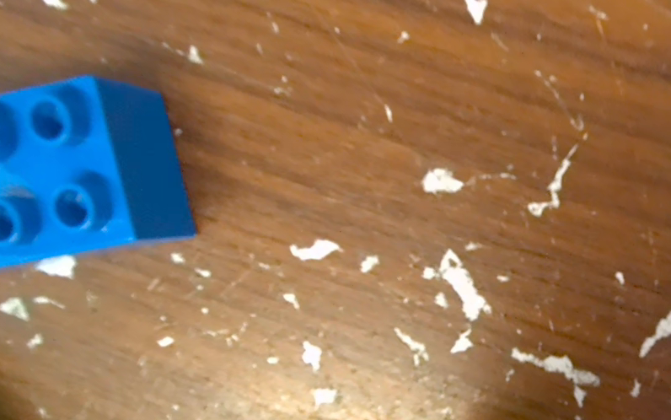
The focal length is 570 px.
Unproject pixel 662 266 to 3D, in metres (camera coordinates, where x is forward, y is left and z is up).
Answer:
(0.114, -0.072, -0.011)

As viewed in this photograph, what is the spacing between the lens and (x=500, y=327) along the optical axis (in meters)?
0.128

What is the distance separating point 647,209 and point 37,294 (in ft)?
0.493

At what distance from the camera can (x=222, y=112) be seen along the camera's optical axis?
153 mm

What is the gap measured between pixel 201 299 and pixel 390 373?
0.049 m

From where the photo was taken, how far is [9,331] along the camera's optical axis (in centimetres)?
17.6

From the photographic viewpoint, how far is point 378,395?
0.140m

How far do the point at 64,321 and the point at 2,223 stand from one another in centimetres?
3.1

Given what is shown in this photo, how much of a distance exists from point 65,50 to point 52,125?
2.9 cm

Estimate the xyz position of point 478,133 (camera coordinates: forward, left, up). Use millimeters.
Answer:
(130, -32, 16)

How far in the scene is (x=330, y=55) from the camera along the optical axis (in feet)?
0.470

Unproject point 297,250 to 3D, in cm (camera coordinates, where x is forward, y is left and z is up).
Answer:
(14.7, 0.7, -0.9)

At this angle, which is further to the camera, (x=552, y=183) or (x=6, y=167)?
(x=6, y=167)

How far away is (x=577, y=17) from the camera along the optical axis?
0.398ft

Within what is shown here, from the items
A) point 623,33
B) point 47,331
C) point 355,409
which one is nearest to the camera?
point 623,33

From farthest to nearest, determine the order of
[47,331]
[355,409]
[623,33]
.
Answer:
[47,331] → [355,409] → [623,33]

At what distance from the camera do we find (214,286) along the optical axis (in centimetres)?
15.5

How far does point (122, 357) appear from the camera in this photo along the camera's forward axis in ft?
0.542

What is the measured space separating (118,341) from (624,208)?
0.128 metres

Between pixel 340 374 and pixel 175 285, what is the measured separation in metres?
0.045

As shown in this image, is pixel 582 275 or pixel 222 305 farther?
pixel 222 305

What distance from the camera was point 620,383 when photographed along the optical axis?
0.385 feet

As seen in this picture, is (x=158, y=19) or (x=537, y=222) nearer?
(x=537, y=222)
